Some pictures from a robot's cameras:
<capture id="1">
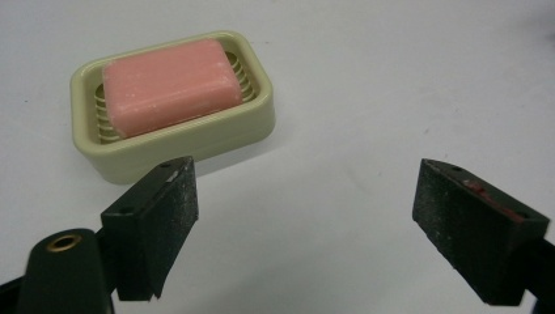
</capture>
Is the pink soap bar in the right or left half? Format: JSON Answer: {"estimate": "left"}
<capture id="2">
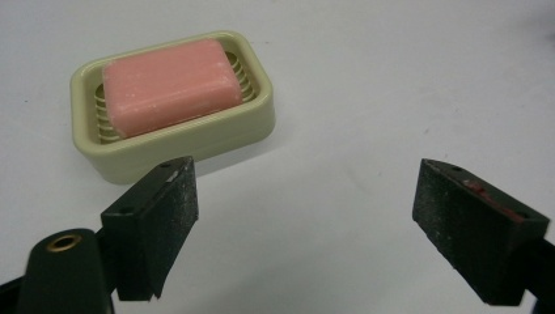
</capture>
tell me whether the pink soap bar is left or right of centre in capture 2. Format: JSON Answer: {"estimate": "left"}
